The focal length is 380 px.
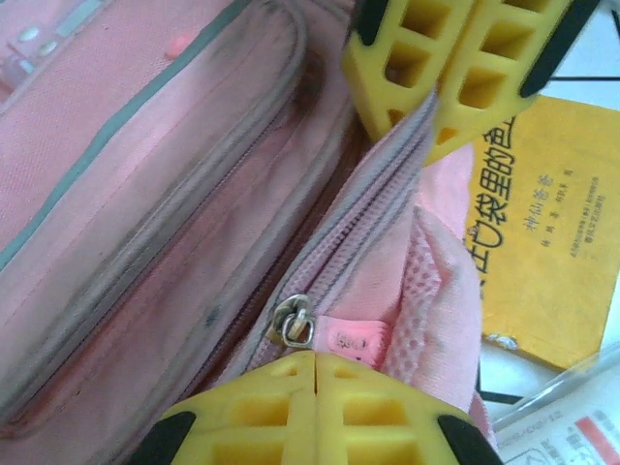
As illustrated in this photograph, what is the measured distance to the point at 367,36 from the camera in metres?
0.098

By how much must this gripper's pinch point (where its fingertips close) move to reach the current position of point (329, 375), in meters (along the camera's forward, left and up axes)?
(-0.015, -0.003, 0.005)

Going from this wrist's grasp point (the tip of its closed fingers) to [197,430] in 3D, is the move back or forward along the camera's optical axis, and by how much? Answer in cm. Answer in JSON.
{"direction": "back", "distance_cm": 3.4}

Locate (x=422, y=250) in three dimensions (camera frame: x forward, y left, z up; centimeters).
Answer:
(10.5, -3.2, -0.4)

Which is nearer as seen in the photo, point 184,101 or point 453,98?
point 453,98

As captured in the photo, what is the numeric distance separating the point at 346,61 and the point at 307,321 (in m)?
0.073

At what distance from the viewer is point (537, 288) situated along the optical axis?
17.6 centimetres

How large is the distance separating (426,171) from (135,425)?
12.9 cm

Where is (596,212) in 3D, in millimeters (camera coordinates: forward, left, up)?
(185, -140, 11)

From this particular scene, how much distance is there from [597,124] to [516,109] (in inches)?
5.48

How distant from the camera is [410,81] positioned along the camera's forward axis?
10.7 centimetres

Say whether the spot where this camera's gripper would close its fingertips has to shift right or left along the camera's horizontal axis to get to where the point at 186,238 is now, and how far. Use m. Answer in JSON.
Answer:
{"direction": "left", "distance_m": 0.046}

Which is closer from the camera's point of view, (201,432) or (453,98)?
(201,432)

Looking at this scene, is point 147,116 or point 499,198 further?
point 499,198

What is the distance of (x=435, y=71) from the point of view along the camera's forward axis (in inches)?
3.99

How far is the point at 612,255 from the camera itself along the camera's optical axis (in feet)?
0.577

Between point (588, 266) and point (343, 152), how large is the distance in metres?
0.131

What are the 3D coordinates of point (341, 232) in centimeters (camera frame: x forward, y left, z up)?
(10.1, -0.9, 0.0)

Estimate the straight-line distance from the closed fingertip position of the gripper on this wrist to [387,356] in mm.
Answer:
19

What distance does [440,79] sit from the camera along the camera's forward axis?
4.10 inches

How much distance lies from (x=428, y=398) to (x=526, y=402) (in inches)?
4.96

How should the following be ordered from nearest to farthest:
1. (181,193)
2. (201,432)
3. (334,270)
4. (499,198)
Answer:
(201,432) < (334,270) < (181,193) < (499,198)

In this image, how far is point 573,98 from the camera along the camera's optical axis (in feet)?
0.772

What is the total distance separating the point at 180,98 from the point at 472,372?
0.141 metres

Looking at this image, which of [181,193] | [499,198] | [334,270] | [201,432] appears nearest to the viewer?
[201,432]

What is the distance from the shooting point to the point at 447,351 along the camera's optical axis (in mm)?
93

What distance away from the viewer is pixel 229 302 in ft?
0.404
